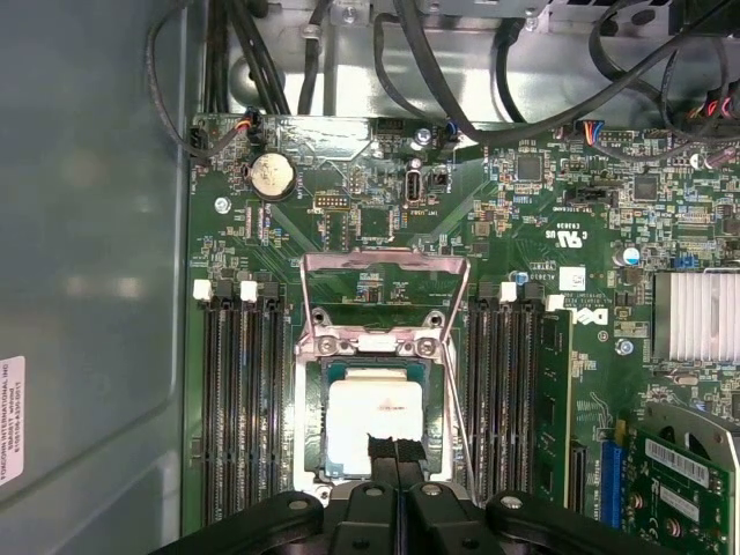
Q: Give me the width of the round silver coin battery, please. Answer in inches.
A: 0.8
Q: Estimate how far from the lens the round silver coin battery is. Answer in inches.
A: 8.4
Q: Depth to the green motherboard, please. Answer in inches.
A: 8.7
